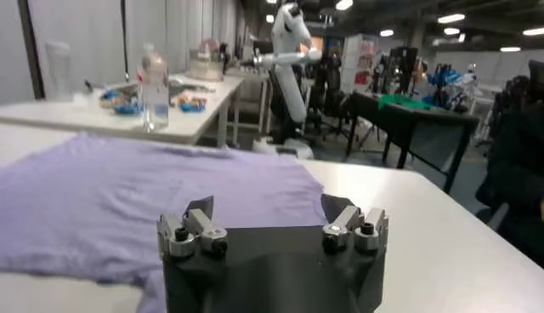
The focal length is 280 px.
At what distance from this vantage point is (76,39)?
2173mm

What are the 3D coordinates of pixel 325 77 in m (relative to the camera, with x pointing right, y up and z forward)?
(0.707, 1.136, 3.915)

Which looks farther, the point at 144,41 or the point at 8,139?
the point at 144,41

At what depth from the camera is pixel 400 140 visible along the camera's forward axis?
7.435 ft

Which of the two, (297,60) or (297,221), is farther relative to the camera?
(297,60)

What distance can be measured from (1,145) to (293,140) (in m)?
2.250

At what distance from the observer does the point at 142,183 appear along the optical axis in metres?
0.489

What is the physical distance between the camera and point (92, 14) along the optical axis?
2.316m

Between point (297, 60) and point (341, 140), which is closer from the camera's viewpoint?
point (297, 60)

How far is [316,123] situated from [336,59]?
969 mm

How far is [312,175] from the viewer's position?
0.617 m

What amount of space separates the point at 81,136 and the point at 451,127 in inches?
100.84

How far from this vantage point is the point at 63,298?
268mm

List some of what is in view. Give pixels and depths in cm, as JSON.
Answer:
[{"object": "purple fabric", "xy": [119, 203], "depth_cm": 42.2}]

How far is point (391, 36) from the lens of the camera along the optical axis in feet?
19.617

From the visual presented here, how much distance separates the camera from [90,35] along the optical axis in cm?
233.6

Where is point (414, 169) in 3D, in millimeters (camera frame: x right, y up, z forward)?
(1566, -112, 3156)

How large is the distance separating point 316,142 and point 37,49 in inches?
112.84
